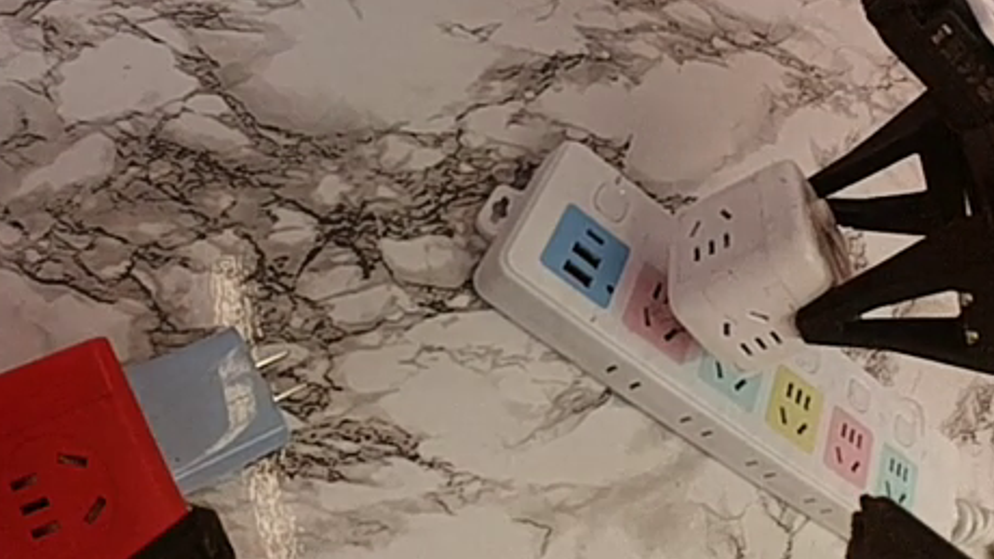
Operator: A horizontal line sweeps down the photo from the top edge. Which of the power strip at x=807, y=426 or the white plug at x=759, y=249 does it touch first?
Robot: the white plug
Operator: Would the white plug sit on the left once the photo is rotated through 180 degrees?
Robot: yes
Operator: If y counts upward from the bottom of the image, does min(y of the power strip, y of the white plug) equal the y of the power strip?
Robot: yes
